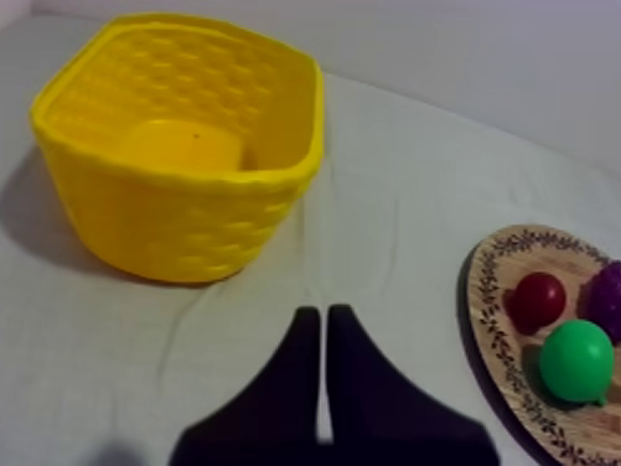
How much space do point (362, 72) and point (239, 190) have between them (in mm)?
484

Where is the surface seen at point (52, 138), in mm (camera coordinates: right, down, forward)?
(-148, -55, 243)

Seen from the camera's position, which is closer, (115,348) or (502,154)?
(115,348)

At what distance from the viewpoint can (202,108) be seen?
1.505 feet

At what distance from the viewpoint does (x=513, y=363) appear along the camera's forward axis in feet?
1.219

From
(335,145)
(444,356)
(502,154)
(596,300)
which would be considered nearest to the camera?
(444,356)

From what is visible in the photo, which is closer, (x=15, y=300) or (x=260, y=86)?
(x=15, y=300)

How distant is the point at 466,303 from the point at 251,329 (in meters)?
0.201

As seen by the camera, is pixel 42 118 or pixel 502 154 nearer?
pixel 42 118

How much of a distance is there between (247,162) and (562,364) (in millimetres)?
331

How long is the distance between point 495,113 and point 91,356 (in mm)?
669

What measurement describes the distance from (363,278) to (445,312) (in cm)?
7.8

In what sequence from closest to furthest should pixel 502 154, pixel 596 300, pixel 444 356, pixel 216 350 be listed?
pixel 216 350
pixel 444 356
pixel 596 300
pixel 502 154

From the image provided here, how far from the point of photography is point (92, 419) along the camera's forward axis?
0.824ft

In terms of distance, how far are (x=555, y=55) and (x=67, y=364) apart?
74.0 centimetres

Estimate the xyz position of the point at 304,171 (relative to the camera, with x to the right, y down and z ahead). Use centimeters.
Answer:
(-0.4, -3.7, 28.6)

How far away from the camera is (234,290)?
0.359m

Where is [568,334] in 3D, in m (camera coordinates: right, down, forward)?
(0.210, 0.082, 0.345)

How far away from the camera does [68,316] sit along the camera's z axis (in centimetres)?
29.8

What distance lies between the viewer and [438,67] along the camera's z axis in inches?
26.33

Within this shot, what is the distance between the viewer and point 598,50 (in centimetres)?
61.9

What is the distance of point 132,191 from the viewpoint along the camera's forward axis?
0.254 m

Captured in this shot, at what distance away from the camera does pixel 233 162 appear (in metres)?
0.444
